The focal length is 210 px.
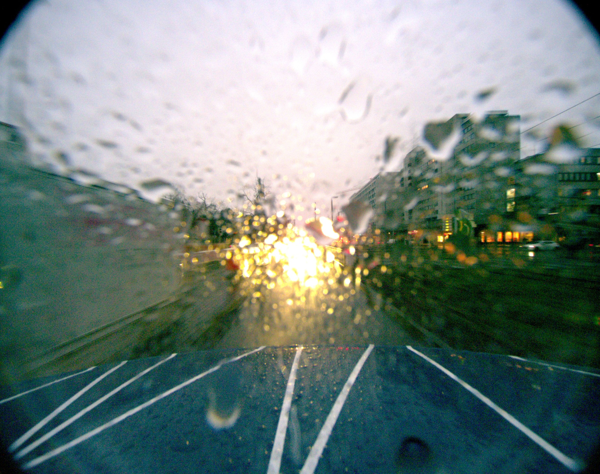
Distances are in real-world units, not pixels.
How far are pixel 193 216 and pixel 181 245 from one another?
2.67 feet

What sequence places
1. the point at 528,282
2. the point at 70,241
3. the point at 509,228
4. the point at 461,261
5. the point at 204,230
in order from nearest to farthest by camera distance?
the point at 204,230
the point at 528,282
the point at 70,241
the point at 461,261
the point at 509,228

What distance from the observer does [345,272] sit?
10.2m

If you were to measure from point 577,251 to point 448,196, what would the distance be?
5854cm

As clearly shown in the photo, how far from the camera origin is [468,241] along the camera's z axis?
145 ft

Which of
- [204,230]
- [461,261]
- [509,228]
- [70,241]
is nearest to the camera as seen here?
[204,230]

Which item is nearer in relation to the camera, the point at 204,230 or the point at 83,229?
the point at 204,230

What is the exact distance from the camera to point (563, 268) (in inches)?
454

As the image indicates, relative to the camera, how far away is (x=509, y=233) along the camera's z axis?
5009 cm

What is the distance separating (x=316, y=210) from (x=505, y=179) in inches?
2117

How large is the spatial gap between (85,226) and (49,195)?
23.0 meters

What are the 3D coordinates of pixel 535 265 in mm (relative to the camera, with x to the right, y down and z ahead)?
(14327, 1590, 12896)

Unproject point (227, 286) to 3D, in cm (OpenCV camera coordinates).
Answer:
(-251, 159, 713)

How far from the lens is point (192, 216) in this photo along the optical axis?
199 inches

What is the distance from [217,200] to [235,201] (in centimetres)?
47

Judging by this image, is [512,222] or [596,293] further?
[512,222]

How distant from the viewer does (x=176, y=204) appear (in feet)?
16.5

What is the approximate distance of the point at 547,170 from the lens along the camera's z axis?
155 ft

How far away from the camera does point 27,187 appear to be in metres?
13.3

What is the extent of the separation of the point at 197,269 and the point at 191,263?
0.42 metres

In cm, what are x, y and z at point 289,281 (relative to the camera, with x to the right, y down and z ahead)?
(-47, 165, 825)

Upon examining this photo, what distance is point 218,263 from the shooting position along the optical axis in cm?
639
